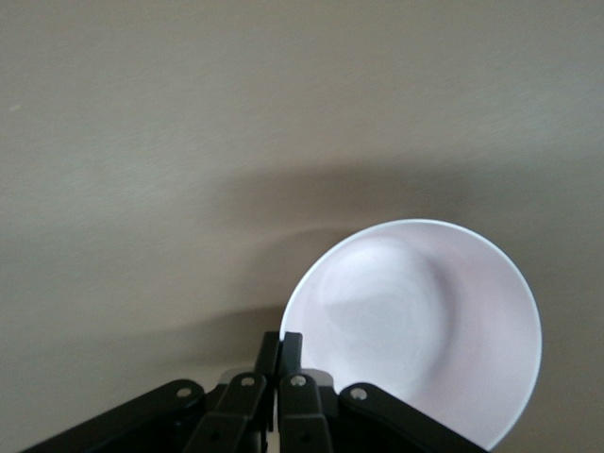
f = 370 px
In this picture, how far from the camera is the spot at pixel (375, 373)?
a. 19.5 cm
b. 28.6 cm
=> a.
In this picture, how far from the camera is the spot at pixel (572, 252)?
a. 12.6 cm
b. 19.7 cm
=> b.
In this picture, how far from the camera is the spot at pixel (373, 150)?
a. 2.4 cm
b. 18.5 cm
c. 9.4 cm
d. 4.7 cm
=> b.
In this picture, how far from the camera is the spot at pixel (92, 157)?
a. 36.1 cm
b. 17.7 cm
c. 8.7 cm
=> b.
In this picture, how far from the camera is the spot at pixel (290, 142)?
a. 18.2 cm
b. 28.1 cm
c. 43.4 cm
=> a.
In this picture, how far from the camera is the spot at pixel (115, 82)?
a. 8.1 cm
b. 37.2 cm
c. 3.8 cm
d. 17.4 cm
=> d.
